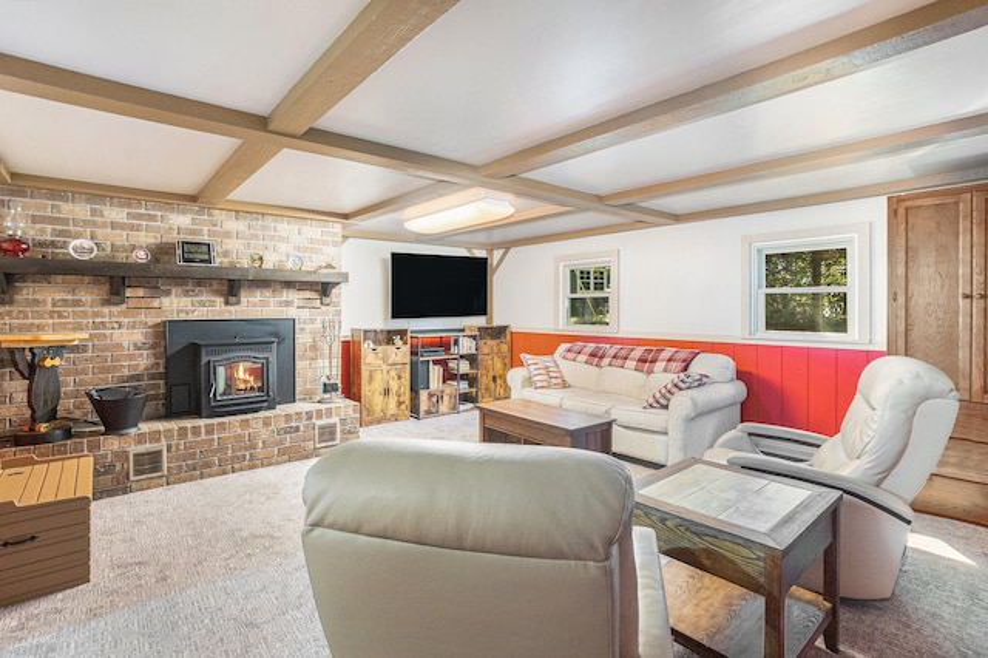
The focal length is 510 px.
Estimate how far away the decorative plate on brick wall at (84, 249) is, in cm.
380.5
